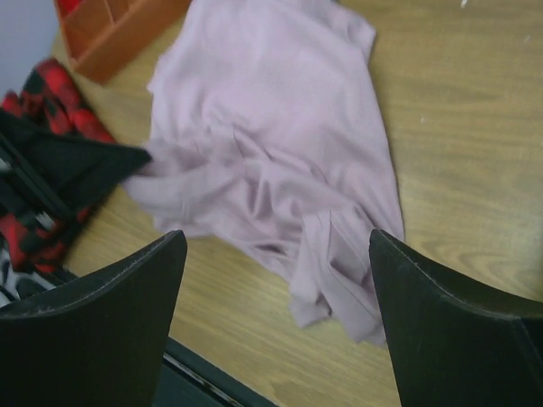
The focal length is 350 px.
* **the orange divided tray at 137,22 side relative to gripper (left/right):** Left
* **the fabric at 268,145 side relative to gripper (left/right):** Left
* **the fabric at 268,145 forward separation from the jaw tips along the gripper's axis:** 19.9 cm
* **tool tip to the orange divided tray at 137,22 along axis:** 37.5 cm
